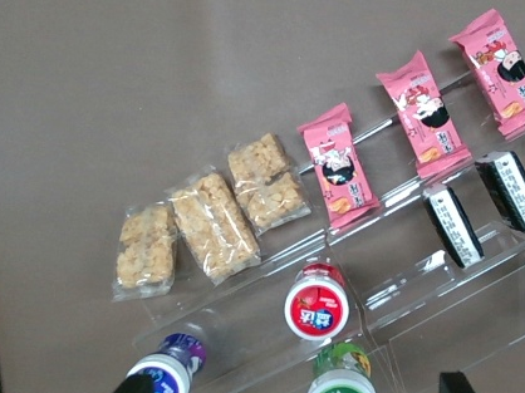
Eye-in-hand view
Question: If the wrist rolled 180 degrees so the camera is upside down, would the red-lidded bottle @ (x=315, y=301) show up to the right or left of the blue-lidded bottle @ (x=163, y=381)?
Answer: left

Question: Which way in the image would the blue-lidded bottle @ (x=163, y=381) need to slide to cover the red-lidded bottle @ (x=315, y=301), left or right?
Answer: right

